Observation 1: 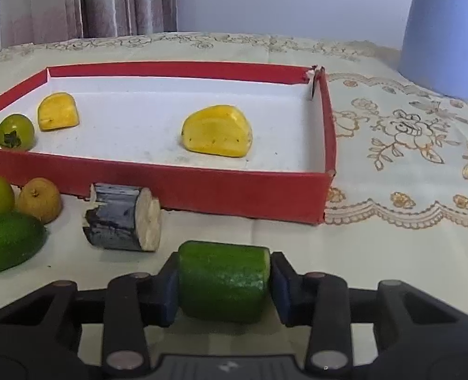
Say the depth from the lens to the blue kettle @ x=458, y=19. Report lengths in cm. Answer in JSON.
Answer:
{"answer_cm": 35.8}
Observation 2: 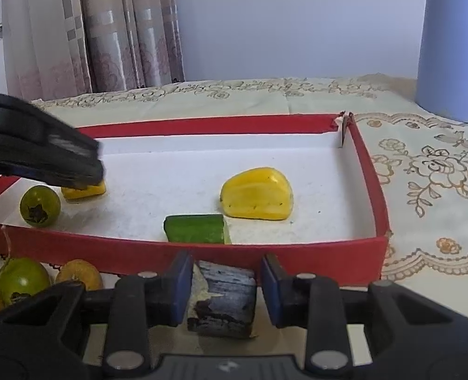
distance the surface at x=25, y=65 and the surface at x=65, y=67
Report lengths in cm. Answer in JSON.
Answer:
{"answer_cm": 12.4}
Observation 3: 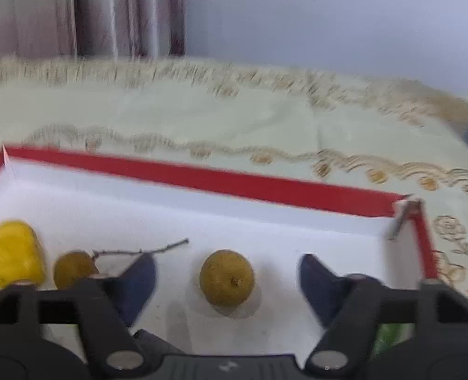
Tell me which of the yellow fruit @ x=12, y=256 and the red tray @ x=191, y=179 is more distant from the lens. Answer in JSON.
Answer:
{"answer": "red tray"}
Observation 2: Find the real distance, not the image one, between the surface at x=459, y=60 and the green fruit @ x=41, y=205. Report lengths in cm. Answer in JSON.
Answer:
{"answer_cm": 51.4}
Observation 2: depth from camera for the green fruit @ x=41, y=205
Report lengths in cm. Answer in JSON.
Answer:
{"answer_cm": 24.0}
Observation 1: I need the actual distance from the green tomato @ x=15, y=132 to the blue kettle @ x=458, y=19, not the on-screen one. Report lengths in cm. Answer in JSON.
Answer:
{"answer_cm": 53.0}
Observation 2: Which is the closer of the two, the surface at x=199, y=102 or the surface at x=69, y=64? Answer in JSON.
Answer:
{"answer": "surface at x=199, y=102"}
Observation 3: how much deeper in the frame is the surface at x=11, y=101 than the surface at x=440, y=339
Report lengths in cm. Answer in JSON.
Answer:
{"answer_cm": 32.5}
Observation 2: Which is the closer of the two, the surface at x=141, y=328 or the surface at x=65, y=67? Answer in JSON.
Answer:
{"answer": "surface at x=141, y=328"}
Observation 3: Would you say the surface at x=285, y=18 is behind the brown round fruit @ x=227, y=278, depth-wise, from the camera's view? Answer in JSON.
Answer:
{"answer": true}
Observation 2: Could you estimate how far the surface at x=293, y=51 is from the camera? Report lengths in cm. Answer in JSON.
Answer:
{"answer_cm": 111.9}
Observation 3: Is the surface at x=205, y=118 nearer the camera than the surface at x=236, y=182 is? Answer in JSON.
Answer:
{"answer": false}
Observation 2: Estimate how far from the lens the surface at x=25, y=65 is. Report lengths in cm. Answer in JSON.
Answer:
{"answer_cm": 80.6}
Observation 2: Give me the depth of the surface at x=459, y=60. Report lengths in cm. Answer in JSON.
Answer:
{"answer_cm": 38.1}
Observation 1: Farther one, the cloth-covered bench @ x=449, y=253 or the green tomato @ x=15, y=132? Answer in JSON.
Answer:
{"answer": "green tomato"}
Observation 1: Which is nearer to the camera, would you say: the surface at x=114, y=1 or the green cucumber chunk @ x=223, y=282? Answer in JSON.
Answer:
{"answer": "green cucumber chunk @ x=223, y=282"}
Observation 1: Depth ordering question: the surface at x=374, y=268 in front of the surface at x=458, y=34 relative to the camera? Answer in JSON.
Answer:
{"answer": true}
